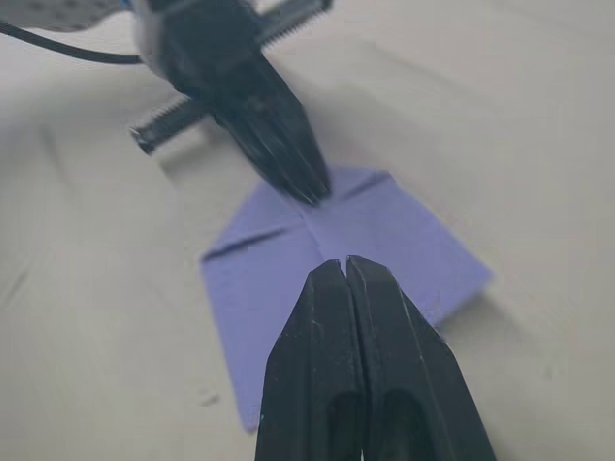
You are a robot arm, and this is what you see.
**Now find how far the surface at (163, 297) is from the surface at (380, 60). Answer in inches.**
About 7.6 in.

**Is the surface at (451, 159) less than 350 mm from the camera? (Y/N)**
Y.

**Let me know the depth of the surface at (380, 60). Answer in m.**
About 0.249 m.

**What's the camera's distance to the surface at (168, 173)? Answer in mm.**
About 214 mm.

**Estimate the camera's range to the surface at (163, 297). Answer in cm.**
About 16.8 cm.

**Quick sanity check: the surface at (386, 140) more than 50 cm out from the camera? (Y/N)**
N.

